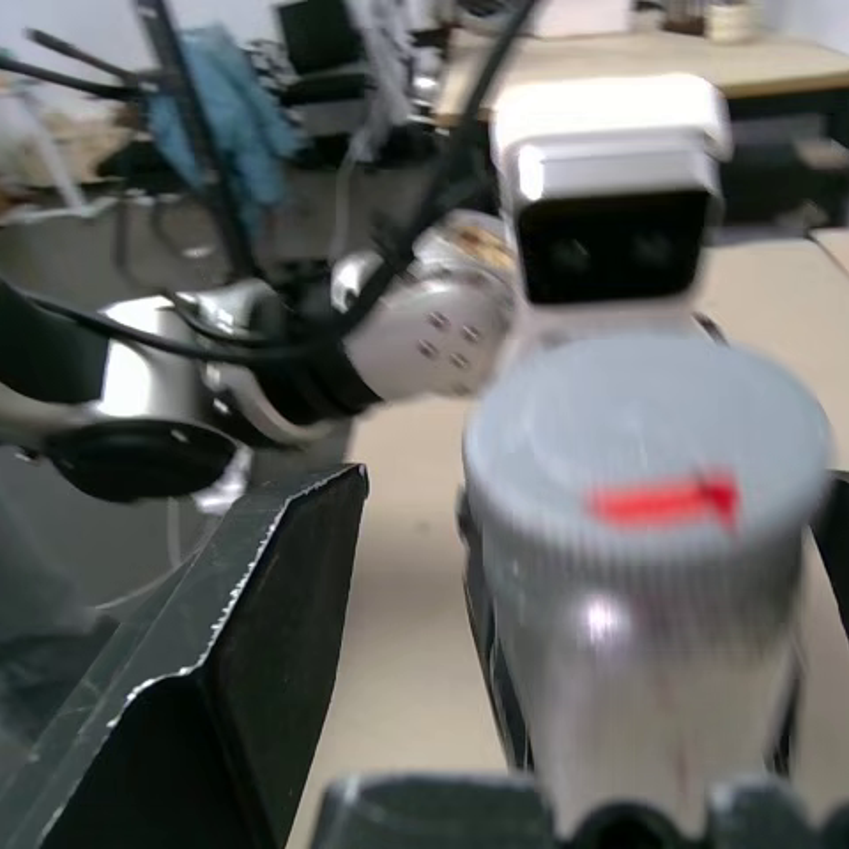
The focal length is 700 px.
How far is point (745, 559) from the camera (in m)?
0.081
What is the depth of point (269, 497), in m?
0.078
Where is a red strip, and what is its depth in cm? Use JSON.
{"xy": [673, 503], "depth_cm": 8.2}
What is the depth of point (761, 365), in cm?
10.4
